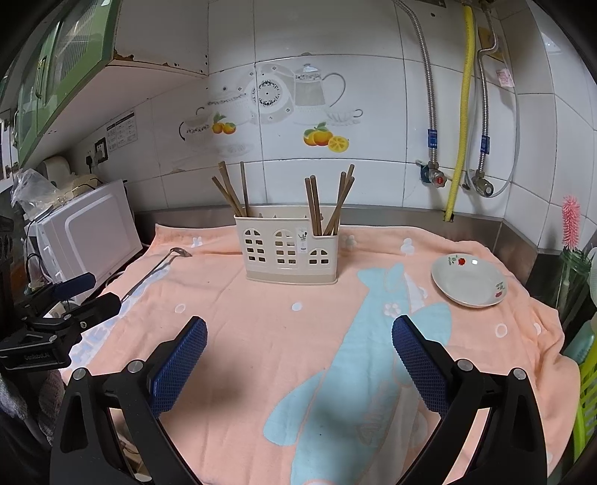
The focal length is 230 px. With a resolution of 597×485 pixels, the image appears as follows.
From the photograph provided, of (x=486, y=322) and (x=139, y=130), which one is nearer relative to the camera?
(x=486, y=322)

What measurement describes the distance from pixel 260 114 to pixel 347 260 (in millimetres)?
396

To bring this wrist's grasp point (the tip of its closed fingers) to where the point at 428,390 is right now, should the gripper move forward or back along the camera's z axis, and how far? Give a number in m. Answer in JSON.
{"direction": "back", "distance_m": 0.066}

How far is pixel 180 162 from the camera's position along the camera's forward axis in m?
0.540

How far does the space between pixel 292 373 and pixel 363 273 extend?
0.904 feet

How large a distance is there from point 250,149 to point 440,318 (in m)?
0.540

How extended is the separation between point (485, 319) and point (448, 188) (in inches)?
12.35

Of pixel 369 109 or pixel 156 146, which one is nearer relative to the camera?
pixel 369 109

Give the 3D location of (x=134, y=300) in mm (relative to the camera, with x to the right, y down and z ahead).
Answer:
(-367, 105, 413)

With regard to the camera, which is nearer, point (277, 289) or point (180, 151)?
point (277, 289)

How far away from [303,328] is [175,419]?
24.7cm

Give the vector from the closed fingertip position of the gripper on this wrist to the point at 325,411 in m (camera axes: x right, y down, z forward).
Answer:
(0.034, 0.158, 0.104)

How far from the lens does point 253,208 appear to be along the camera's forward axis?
457 mm

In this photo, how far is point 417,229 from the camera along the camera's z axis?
48.7 cm

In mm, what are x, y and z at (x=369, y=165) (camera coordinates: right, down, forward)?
(161, -198, 470)

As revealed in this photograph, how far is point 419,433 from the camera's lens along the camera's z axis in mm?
183

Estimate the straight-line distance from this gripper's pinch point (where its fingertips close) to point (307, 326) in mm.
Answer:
250

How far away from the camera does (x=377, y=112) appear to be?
1.324 feet

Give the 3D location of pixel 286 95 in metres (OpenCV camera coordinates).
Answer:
(-0.026, -0.349, 0.419)

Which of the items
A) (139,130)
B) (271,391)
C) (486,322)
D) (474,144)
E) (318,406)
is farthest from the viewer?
(139,130)

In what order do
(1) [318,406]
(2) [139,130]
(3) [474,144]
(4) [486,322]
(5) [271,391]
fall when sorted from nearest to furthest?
(1) [318,406] < (5) [271,391] < (4) [486,322] < (3) [474,144] < (2) [139,130]

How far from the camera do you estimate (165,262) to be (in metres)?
0.533

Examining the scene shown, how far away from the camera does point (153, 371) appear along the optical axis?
62 mm

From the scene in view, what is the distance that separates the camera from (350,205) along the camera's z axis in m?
0.521

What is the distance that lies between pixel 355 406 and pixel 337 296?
21.9 cm

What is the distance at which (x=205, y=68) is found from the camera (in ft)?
1.262

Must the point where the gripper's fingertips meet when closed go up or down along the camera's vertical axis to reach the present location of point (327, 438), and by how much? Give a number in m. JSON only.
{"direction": "down", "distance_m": 0.177}
